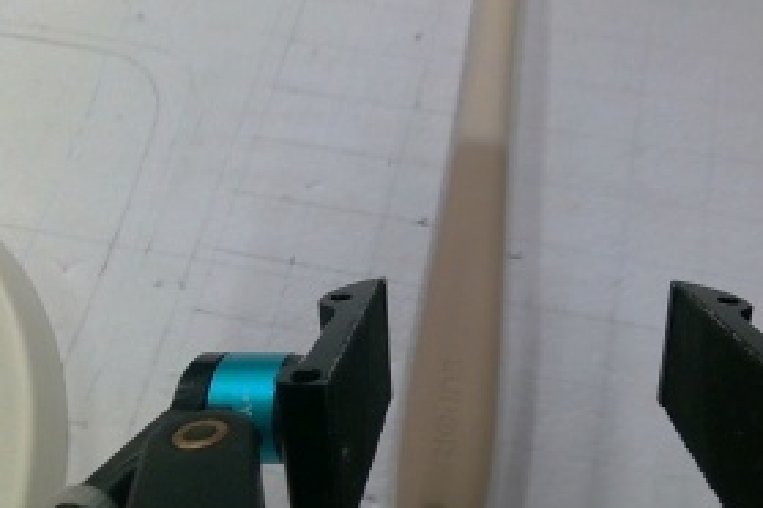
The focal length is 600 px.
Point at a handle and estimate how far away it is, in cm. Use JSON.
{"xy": [452, 394], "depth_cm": 14.7}
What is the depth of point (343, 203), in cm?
18.2
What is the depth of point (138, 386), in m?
0.17
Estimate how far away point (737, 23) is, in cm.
19.9
